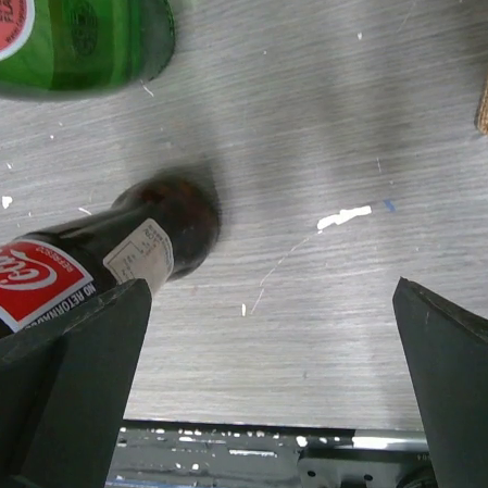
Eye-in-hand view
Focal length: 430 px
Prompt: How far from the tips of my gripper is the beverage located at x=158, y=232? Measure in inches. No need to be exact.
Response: 3

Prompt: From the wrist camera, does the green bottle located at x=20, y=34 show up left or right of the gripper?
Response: left

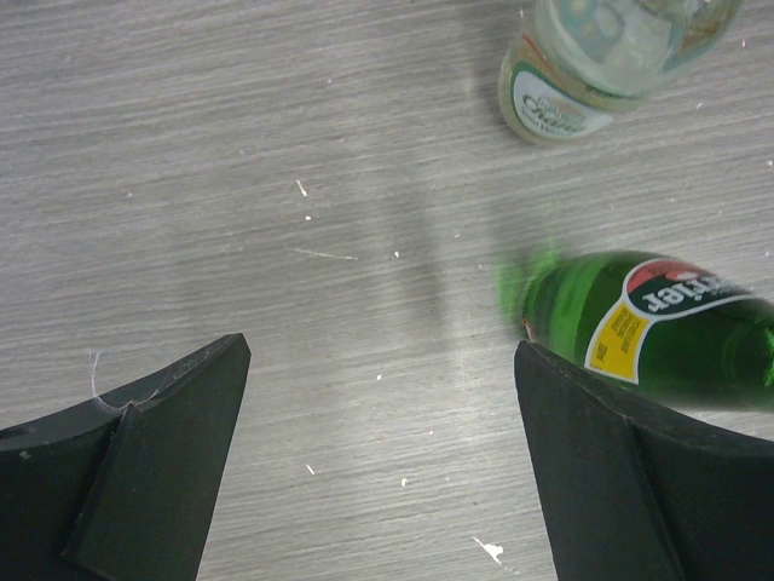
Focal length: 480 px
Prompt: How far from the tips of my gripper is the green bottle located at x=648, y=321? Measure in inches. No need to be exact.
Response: 4

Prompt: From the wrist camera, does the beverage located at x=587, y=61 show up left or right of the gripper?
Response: right

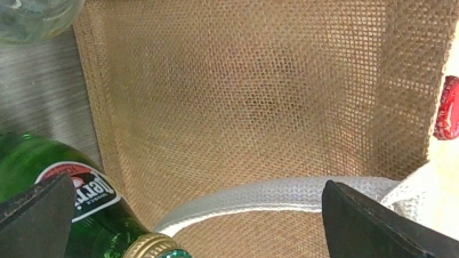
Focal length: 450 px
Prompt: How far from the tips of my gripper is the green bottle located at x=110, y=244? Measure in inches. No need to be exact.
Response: 2

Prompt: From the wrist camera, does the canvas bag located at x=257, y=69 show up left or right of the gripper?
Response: right

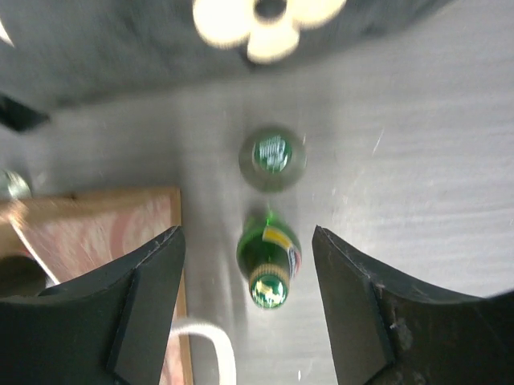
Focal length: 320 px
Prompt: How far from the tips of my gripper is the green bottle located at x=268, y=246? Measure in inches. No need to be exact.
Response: 5

